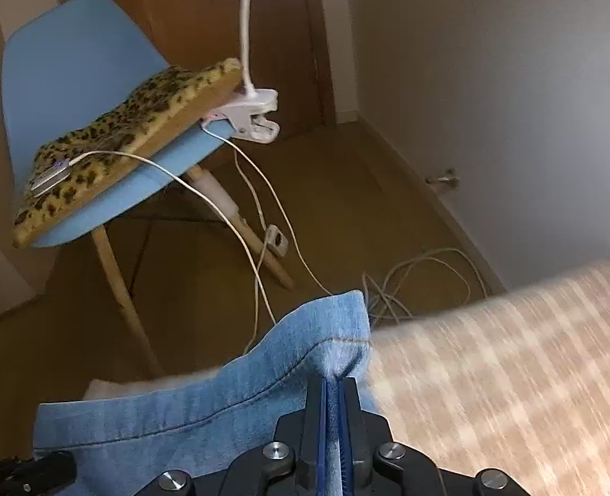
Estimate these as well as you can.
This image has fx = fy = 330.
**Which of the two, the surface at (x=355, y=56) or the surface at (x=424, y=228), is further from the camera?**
the surface at (x=355, y=56)

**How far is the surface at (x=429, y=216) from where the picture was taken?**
about 864 mm

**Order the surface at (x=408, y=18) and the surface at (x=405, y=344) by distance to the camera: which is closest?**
the surface at (x=405, y=344)

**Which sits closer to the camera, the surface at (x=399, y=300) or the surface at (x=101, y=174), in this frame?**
the surface at (x=101, y=174)

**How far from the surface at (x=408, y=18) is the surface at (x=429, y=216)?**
about 550 mm

